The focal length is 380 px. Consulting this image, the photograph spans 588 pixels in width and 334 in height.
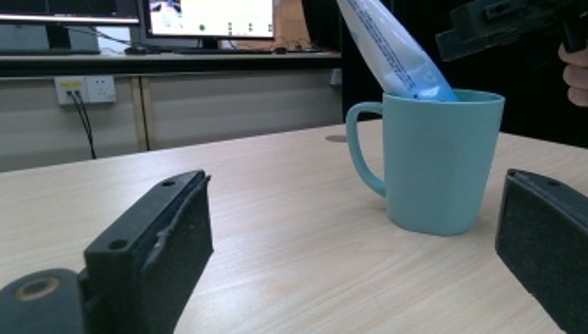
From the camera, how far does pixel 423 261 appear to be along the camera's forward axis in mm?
247

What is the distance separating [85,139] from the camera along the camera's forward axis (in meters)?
1.324

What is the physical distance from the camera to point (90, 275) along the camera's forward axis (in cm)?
6.5

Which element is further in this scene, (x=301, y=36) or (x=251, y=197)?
(x=301, y=36)

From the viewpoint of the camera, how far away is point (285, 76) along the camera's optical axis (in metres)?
1.708

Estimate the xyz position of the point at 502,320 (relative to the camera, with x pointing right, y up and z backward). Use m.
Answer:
(0.109, -0.080, -0.191)

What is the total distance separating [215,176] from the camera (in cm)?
41.4

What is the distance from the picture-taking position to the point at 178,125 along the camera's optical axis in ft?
4.934

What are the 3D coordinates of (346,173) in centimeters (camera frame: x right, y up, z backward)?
(5.9, -0.7, -41.9)

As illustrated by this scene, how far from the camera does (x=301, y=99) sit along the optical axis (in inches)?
70.75

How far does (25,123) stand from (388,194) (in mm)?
1303

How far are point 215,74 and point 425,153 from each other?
1.374m

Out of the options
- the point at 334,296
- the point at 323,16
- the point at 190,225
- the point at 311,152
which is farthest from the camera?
the point at 323,16

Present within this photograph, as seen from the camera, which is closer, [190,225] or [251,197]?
[190,225]

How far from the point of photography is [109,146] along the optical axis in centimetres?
138.4

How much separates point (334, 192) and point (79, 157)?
4.027ft

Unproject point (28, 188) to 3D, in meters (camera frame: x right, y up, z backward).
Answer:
(-0.256, -0.021, -0.381)

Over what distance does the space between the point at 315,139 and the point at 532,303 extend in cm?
39.5

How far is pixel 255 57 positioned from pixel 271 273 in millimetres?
1159

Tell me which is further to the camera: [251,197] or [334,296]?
[251,197]

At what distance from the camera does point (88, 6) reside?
1.542 meters

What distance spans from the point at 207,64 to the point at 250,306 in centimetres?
112.4

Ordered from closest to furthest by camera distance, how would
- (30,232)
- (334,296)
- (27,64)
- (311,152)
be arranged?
(334,296)
(30,232)
(311,152)
(27,64)
